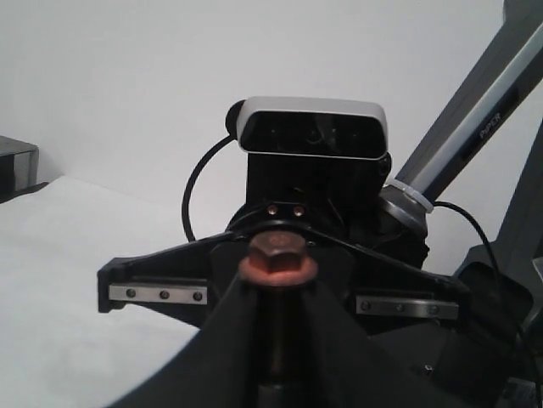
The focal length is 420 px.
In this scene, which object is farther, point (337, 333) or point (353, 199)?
point (353, 199)

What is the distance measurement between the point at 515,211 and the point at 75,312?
484 mm

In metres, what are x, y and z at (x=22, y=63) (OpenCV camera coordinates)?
(-0.459, -0.226, 0.779)

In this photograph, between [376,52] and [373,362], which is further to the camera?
[376,52]

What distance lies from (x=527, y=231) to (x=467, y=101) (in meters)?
0.177

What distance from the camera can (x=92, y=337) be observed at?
41.9 centimetres

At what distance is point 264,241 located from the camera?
10.0 cm

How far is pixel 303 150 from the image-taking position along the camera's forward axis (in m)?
0.193

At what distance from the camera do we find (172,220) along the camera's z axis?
2.442 feet

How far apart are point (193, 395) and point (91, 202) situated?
2.403ft

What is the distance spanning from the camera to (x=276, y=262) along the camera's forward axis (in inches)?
3.76

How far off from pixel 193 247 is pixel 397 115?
620mm

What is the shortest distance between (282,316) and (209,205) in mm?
717

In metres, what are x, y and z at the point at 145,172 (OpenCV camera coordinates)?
(-0.242, -0.025, 0.802)

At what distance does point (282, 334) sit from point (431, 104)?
0.695 metres

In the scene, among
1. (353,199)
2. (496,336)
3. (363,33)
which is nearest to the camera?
(353,199)

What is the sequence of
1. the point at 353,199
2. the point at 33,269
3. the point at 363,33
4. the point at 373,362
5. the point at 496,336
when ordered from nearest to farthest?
the point at 373,362
the point at 353,199
the point at 496,336
the point at 33,269
the point at 363,33

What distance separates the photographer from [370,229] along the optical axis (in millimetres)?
342

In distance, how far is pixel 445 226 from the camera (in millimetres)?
745

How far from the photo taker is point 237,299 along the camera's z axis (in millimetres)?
97

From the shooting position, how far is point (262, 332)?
0.319 ft

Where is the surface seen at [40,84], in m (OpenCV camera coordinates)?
(-0.430, -0.188, 0.786)

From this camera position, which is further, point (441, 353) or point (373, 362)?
point (441, 353)
